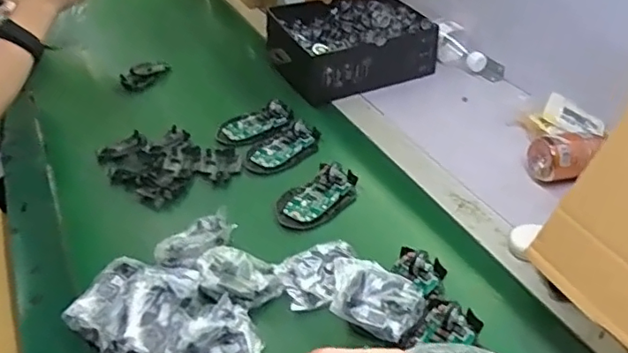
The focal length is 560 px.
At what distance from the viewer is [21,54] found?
0.799 metres

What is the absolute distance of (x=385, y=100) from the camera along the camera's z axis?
0.871 meters

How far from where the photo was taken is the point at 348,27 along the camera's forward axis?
92.8cm

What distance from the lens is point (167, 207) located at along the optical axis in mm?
715

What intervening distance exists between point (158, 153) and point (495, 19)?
0.561 metres

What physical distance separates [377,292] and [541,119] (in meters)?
0.383

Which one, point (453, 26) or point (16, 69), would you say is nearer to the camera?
point (16, 69)

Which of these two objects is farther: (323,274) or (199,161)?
(199,161)

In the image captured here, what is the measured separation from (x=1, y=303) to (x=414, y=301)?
0.398 metres

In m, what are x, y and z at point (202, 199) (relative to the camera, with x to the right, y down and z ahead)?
(-0.135, 0.028, 0.728)

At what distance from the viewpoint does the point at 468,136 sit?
810 mm

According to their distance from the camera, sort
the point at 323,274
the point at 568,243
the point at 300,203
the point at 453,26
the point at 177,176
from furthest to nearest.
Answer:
the point at 453,26
the point at 177,176
the point at 300,203
the point at 323,274
the point at 568,243

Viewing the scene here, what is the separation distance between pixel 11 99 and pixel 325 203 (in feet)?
1.498

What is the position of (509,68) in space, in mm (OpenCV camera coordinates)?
(326, -180, 897)

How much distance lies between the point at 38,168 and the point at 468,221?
0.568 m

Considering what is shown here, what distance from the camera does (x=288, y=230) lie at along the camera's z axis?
2.179ft

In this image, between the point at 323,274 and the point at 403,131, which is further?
the point at 403,131

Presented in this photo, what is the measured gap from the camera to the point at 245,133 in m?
0.812

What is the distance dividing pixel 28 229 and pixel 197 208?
187 millimetres

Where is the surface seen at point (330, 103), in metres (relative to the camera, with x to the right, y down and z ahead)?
(0.029, -0.113, 0.869)

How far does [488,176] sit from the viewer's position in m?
0.749

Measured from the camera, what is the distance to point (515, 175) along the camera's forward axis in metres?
0.745

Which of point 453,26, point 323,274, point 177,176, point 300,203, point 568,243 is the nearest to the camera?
point 568,243
